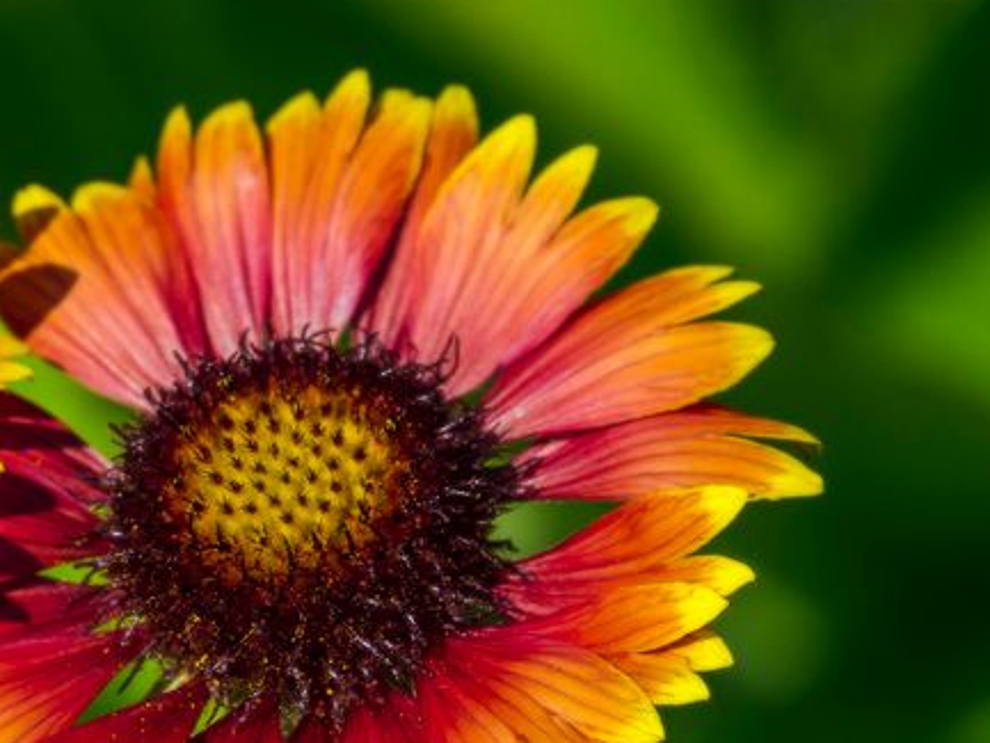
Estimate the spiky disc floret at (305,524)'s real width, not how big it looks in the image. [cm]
2.9 cm
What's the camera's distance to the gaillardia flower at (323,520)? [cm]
25.9 cm
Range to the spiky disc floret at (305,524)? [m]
0.259 m
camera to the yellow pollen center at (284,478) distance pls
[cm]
25.9 cm
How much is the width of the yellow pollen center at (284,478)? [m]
0.016 m
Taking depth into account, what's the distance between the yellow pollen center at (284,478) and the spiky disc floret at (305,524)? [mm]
4 mm
